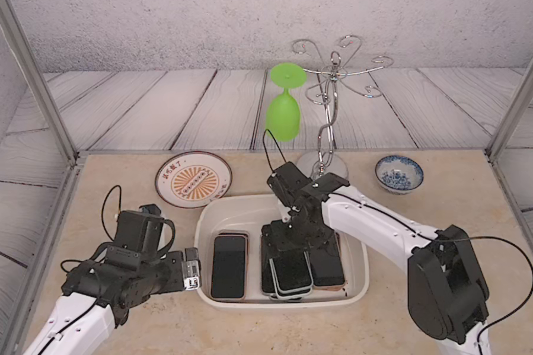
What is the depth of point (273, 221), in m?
0.88
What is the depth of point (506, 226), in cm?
108.2
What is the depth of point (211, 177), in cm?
117.9
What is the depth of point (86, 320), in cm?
51.2
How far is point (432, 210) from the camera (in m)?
1.11
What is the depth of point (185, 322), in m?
0.92
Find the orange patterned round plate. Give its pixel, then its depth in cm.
(191, 179), 117.6 cm
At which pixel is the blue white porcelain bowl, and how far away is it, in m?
(398, 174), 1.168 m
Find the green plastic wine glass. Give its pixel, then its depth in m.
(282, 123), 0.997 m
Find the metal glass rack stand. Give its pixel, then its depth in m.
(320, 160), 1.160 m
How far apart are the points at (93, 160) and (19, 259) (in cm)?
33.7
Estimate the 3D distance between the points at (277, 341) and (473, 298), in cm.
43.0
